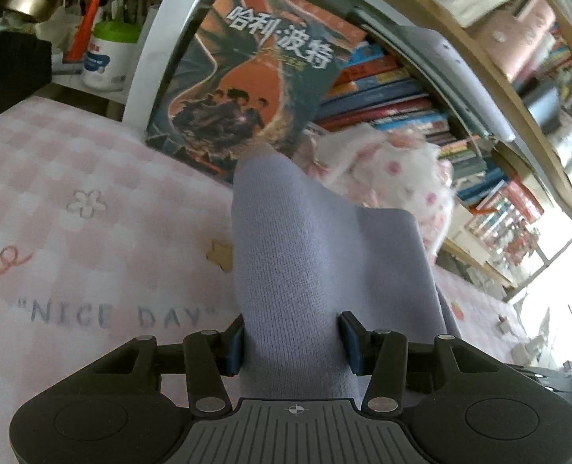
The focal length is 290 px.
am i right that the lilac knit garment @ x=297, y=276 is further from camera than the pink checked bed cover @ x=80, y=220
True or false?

False.

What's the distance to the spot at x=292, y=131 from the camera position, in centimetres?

The camera is 30.9 cm from the spot at x=292, y=131.

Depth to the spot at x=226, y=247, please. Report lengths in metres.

Its depth is about 0.275 m.

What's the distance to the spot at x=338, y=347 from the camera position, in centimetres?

The spot at x=338, y=347 sits about 12.3 cm away.

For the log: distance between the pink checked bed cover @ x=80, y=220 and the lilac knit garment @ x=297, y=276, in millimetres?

approx 195 mm

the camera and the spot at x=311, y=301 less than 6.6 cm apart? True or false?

False.

